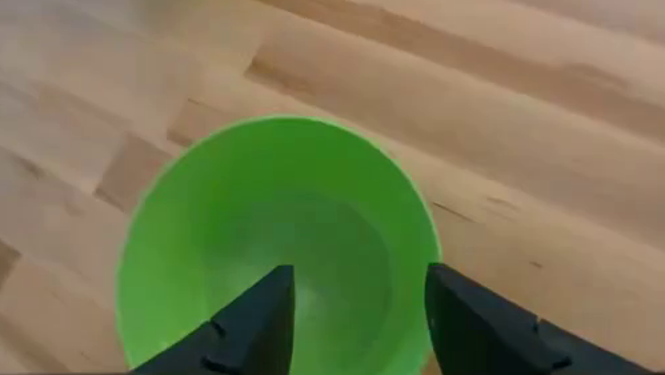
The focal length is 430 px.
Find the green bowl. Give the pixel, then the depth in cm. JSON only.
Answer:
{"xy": [276, 234], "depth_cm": 20.2}

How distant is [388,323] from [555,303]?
70 mm

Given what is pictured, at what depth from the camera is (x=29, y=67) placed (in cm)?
26.2

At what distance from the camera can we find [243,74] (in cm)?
23.6

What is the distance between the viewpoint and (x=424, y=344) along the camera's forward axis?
0.14 meters

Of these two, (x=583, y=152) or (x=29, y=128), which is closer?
(x=583, y=152)

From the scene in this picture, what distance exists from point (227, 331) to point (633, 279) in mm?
181

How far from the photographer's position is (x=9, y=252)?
0.743 feet

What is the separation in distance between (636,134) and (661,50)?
0.04 meters

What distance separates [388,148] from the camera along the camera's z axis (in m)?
0.21

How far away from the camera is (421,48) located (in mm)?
224

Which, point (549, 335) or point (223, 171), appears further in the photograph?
point (223, 171)

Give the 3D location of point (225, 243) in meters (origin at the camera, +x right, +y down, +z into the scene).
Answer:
(-0.049, 0.026, 0.196)

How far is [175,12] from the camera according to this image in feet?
0.84

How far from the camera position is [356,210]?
0.643ft

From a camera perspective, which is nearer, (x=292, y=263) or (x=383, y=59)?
(x=292, y=263)

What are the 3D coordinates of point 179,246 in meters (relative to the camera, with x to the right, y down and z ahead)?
(-0.064, 0.025, 0.179)
